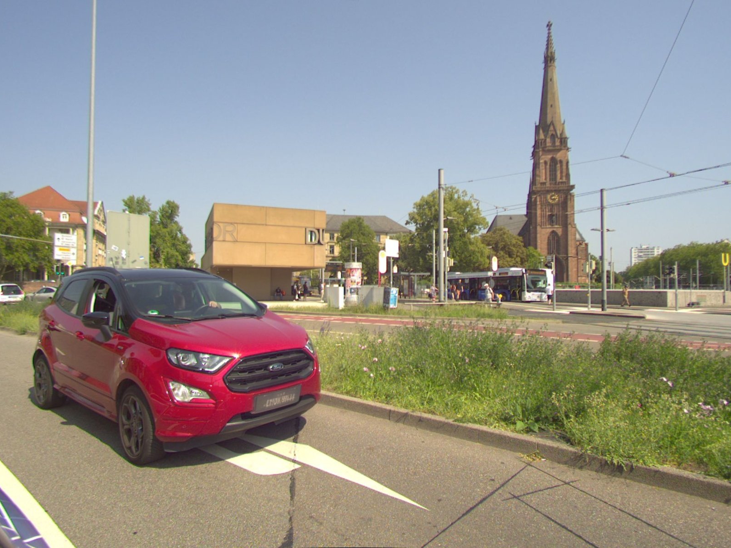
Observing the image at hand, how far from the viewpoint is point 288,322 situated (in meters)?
4.44

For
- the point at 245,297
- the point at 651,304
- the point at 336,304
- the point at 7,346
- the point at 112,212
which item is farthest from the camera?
the point at 651,304

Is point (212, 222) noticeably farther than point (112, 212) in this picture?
Yes

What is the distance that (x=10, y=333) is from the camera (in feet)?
44.3

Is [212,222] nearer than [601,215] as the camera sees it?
No

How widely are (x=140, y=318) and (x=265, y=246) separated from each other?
33206 mm

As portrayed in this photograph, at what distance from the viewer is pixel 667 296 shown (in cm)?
3687

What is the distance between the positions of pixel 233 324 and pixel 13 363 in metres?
6.80

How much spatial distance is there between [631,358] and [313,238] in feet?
109

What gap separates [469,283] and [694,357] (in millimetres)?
39736

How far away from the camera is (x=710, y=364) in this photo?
558 centimetres

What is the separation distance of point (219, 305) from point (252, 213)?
3216 cm

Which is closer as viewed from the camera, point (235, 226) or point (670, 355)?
point (670, 355)

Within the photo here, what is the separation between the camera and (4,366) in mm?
8018

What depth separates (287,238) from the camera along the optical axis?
122 ft

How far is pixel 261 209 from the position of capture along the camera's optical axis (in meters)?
36.3

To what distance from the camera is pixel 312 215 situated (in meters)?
38.0

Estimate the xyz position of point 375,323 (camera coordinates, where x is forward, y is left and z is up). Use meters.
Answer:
(17.65, -0.37, -1.85)

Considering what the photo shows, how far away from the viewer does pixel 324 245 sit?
126 feet

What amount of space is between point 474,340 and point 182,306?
13.6 feet

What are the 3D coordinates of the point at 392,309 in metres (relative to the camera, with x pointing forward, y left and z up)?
(20.51, -1.17, -1.54)

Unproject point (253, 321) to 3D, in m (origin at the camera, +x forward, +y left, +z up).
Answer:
(4.21, 1.04, -0.43)

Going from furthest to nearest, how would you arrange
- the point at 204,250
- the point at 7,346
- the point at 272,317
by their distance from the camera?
1. the point at 204,250
2. the point at 7,346
3. the point at 272,317
